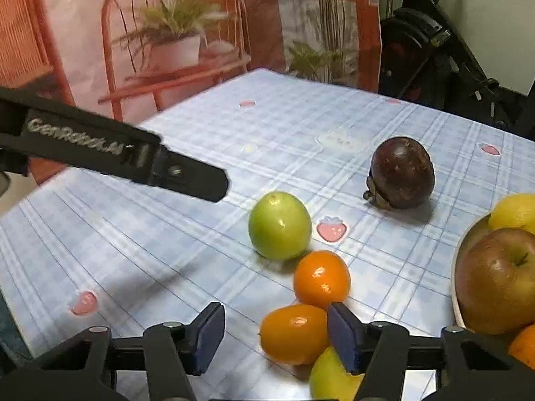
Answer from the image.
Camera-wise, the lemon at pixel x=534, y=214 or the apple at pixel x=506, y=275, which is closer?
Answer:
the apple
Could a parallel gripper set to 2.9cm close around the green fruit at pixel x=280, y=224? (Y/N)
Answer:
N
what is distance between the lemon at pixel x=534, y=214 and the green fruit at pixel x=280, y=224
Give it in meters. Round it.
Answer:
0.18m
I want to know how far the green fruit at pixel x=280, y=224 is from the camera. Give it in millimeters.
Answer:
227mm
